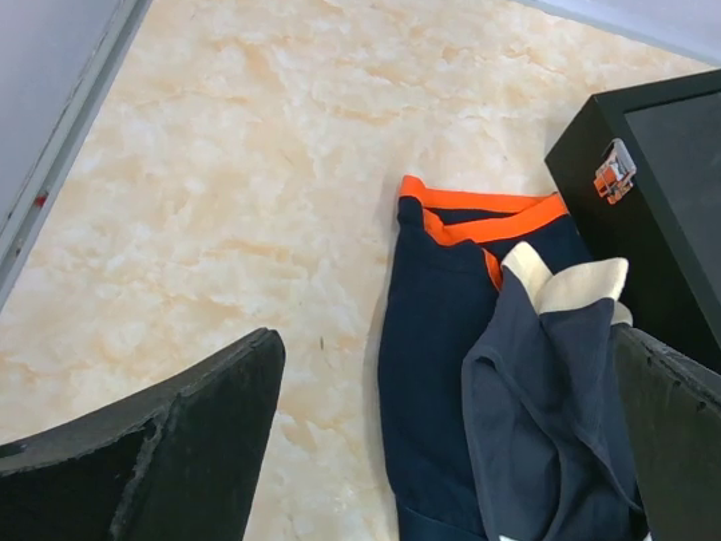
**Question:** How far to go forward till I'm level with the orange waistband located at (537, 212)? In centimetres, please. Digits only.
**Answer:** 26.9

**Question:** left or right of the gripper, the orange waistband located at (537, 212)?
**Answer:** right

